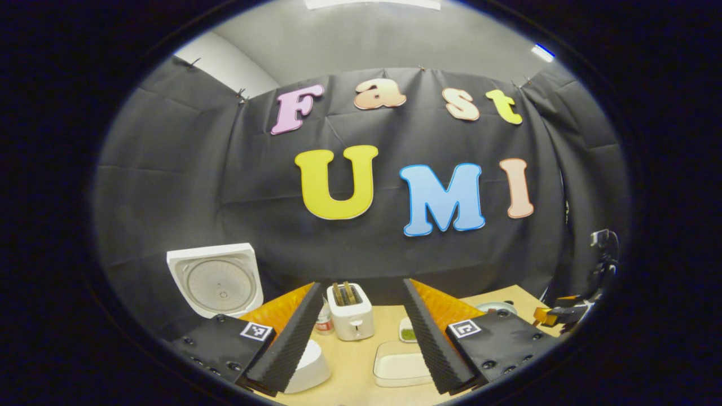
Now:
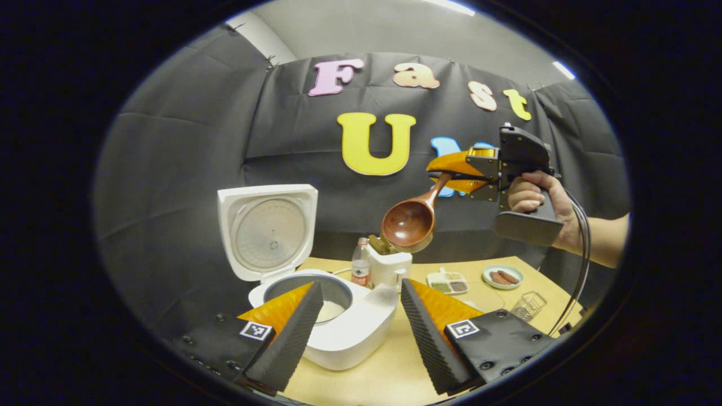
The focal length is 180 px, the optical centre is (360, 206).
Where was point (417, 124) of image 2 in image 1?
[382, 154]
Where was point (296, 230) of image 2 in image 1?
[243, 285]
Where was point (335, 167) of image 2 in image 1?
[301, 212]
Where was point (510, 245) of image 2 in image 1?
[506, 275]
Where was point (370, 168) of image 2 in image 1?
[333, 212]
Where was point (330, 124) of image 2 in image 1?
[291, 165]
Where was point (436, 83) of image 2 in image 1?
[403, 99]
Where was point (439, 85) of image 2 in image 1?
[406, 101]
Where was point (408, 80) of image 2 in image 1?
[370, 102]
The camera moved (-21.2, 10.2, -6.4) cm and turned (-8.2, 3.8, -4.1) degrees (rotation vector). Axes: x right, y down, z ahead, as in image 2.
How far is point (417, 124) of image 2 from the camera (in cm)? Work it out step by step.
Same point in image 1: (382, 154)
Lens distortion: too large to triangulate
Depth ≈ 76.2 cm
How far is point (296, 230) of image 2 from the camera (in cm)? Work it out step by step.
Same point in image 1: (243, 285)
Lens distortion: too large to triangulate
Depth ≈ 47.5 cm
